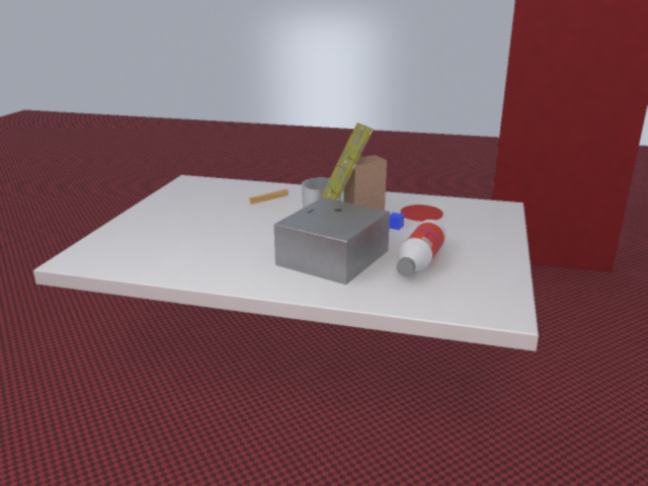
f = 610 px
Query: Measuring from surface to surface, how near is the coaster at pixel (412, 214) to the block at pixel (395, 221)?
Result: 3.8cm
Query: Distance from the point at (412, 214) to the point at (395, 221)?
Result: 9.0cm
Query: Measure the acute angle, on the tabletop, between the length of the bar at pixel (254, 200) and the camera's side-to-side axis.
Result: 37 deg
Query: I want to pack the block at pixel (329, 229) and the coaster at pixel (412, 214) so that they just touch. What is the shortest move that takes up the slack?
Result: 16.6cm
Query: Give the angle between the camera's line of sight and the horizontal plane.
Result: 24 deg
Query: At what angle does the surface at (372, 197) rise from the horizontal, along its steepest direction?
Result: 90 deg
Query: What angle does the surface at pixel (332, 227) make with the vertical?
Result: 90 deg
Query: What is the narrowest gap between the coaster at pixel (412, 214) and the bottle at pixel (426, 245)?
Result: 12.6cm
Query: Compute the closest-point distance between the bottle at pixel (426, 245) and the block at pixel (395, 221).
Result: 7.8cm
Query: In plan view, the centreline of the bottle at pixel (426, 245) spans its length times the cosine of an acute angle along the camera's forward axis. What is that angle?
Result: 25 deg
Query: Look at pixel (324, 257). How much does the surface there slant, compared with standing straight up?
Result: 0 deg
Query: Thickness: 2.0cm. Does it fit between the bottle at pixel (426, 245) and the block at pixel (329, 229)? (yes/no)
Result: yes
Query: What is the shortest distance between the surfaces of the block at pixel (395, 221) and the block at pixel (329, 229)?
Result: 10.0cm
